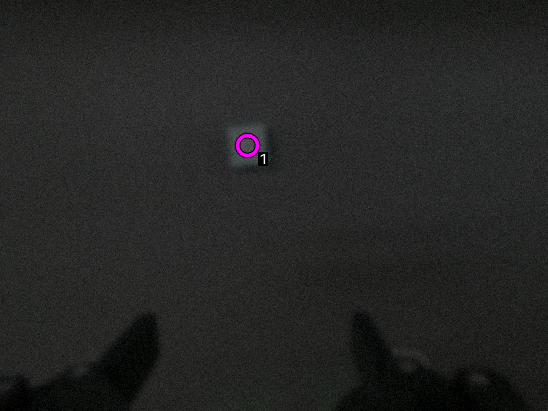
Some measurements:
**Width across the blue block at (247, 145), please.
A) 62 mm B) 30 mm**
A

